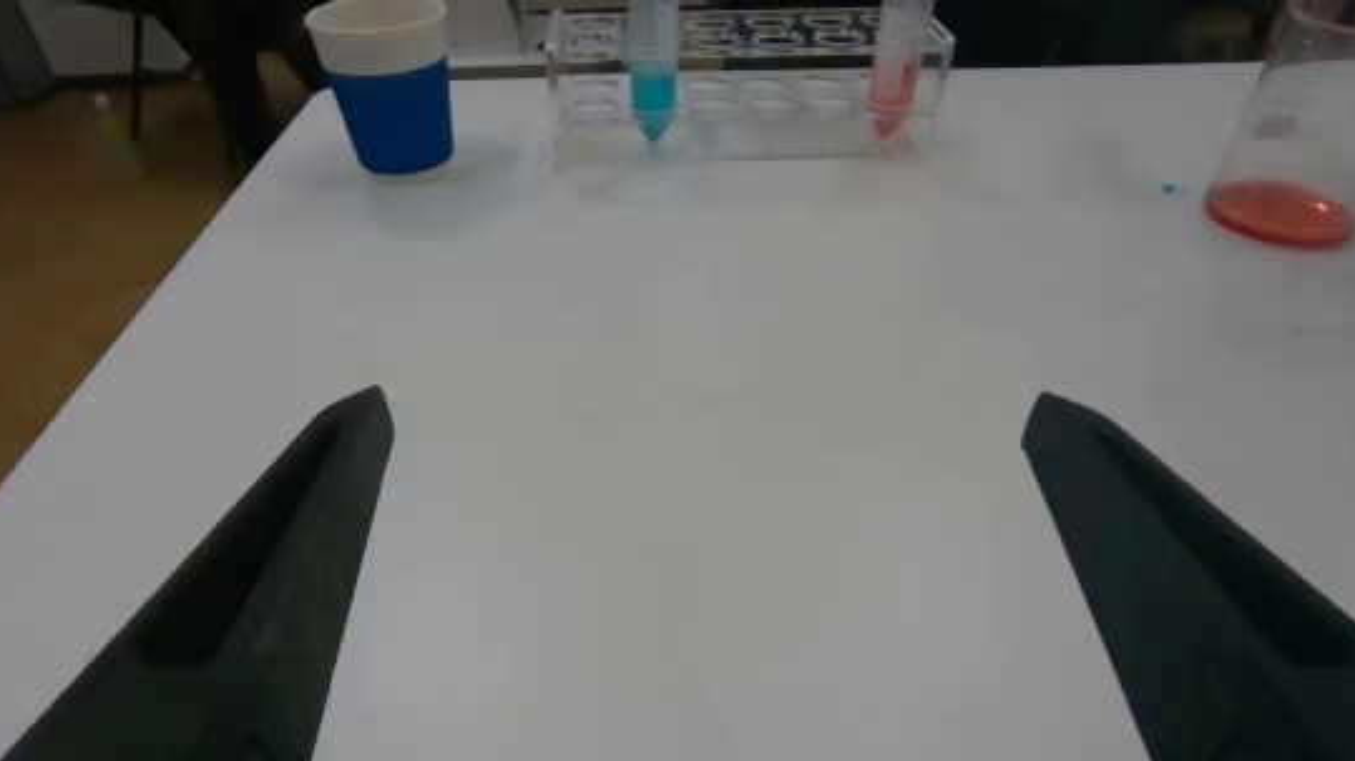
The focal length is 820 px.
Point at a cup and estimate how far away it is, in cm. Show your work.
Location: (388, 109)
Edge pixels: (333, 89), (449, 84)
Size in pixels = √((449 − 333)² + (89 − 84)²) = 116 px
Physical size ≈ 6.4 cm
Distance from the camera = focal length × physical size / size in pixels = 820 × 6.4 / 116 = 45.2 cm
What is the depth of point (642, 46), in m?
0.469
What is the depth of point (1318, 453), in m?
0.316
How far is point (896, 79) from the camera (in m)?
0.483
